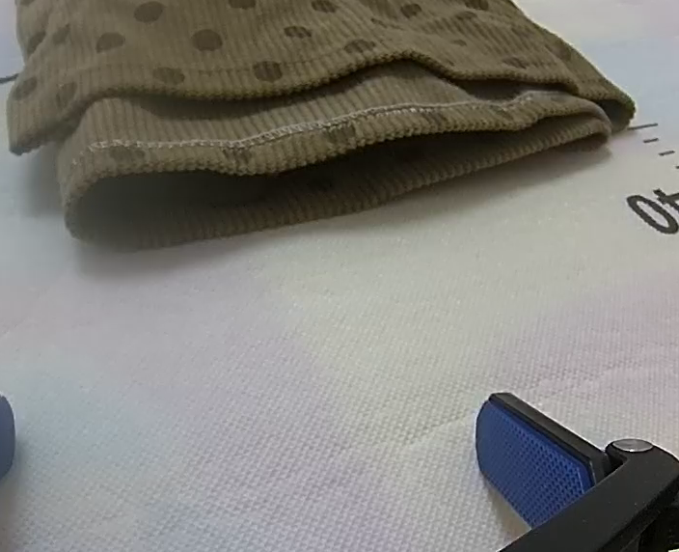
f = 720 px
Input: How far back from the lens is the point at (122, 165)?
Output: 8 inches
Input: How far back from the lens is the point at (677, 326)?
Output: 8 inches
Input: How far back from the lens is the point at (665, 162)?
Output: 11 inches
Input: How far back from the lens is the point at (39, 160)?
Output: 9 inches
